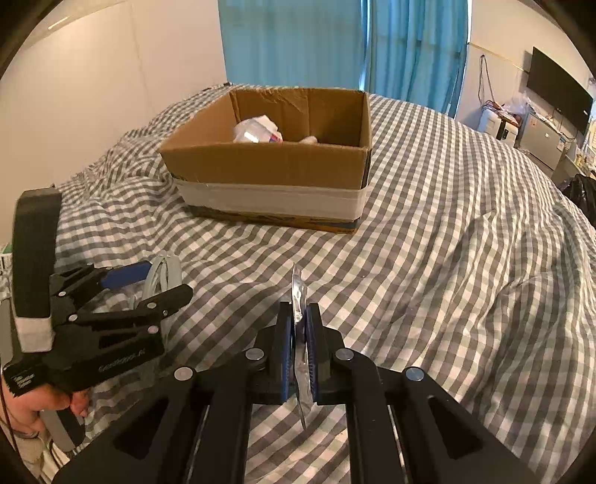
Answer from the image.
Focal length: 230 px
pixel (x=356, y=72) vs pixel (x=222, y=171) closest	pixel (x=222, y=171)
distance camera to pixel (x=196, y=263) (cm)	23.3
pixel (x=421, y=147) camera range (cm)	34.4
pixel (x=109, y=165) compared to pixel (x=353, y=65), nearer	pixel (x=109, y=165)
distance camera to pixel (x=430, y=156) (cm)	32.7
